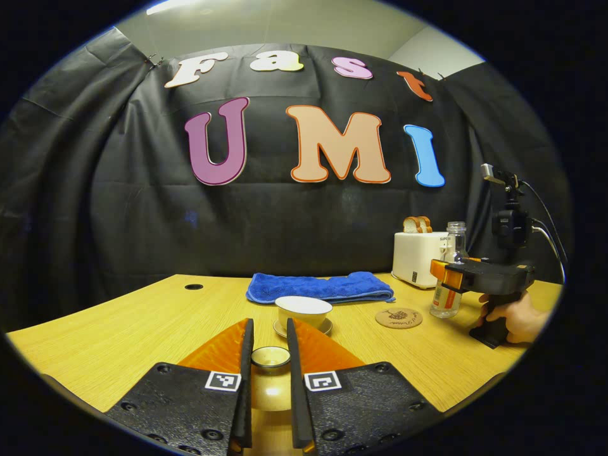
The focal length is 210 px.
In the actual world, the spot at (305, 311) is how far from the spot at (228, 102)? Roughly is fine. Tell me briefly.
Roughly 64 cm.
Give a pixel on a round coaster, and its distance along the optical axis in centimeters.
(399, 318), 31 cm
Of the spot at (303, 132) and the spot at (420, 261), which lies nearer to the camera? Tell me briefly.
It's the spot at (420, 261).
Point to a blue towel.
(318, 286)
